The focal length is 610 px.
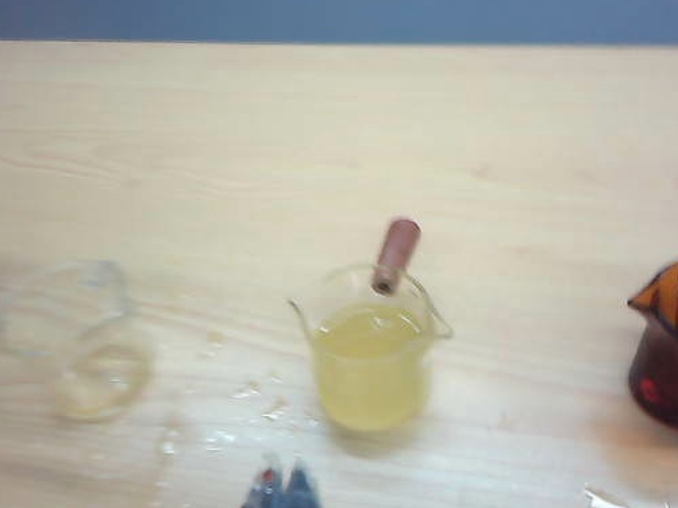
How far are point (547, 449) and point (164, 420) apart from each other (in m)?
0.186

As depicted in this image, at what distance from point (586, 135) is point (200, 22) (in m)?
0.396

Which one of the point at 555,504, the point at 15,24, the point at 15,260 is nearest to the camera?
the point at 555,504

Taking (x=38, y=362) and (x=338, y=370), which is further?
(x=38, y=362)

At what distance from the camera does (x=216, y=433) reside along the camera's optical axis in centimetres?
30.6

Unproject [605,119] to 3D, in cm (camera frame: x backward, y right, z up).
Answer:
(-47.0, 20.5, 10.3)

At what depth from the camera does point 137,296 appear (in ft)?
1.247

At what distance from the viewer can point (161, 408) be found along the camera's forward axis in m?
0.320

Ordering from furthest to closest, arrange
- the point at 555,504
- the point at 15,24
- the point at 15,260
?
1. the point at 15,24
2. the point at 15,260
3. the point at 555,504

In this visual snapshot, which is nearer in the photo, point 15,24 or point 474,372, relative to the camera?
point 474,372

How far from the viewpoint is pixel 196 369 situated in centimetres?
33.6

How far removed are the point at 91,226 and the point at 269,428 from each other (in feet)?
0.717

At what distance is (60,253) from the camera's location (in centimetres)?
41.7

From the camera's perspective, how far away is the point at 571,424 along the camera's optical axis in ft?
0.955

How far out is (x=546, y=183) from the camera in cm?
42.2

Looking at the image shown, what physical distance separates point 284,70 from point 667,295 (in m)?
0.408

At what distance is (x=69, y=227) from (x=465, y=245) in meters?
0.274

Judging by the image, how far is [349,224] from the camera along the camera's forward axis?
0.410 m

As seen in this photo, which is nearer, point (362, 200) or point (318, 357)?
point (318, 357)

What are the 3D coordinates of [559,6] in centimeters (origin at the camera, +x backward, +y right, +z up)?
(-53.9, 19.5, 21.9)

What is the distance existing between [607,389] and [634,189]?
0.541ft

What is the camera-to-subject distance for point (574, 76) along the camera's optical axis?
51.9 cm

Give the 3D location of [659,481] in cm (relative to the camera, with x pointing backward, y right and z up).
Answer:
(-26.8, 13.9, -9.8)
